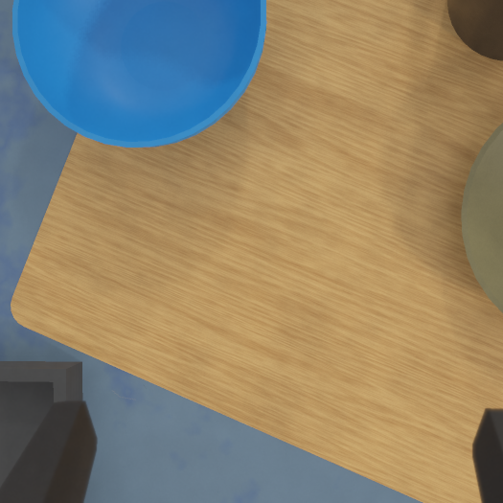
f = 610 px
<question>Should the TCP slide left or right to align with the bowl at (139, 56)? Tell me briefly.</question>
<answer>With respect to the fingers, the bowl at (139, 56) is located on the left.</answer>
<question>Advance the TCP 4.6 in along its approach direction: would it remain short of the bowl at (139, 56)?</question>
<answer>Yes.</answer>
<question>how far point (129, 25) from gripper fingers
Tell me briefly.</question>
<answer>Measured from the fingertips, point (129, 25) is 12.1 in away.</answer>
<question>Sideways move to line up with point (409, 95), please. Tell me briefly.</question>
<answer>Lining my fingers up with point (409, 95) takes a sideways move of 2.6 in right.</answer>
<question>How far to the left or right of where the gripper is pointing is point (158, 349)? Tell me briefly.</question>
<answer>Compared with the fingertips, point (158, 349) sits off to the side by 3.2 in left.</answer>
